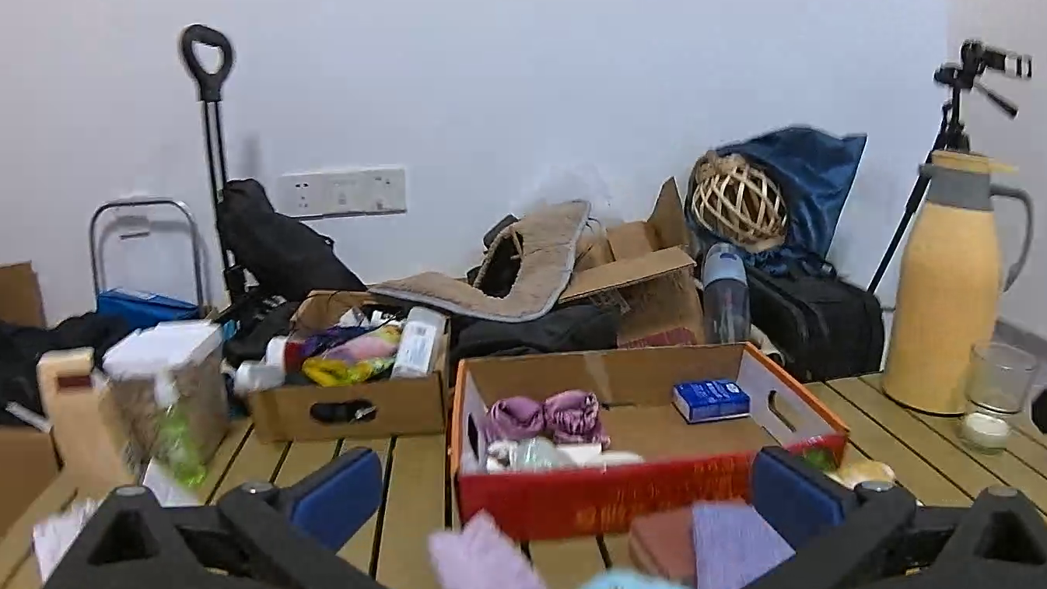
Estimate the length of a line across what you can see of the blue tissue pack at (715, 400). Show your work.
Physical span ≈ 8.3 cm
Endpoints: (675, 405), (748, 396)
Apparent span = √((748 - 675)² + (405 - 396)²) = 74 px
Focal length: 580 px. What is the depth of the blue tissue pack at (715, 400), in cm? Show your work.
Distance from the camera = focal length · physical span / apparent span = 580 · 8.3 / 74 = 65.1 cm
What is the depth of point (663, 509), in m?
0.43
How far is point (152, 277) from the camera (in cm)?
103.4
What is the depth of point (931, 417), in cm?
59.4
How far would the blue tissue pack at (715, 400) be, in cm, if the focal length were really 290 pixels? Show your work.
Distance from the camera = focal length · physical span / apparent span = 290 · 8.3 / 74 = 32.5 cm
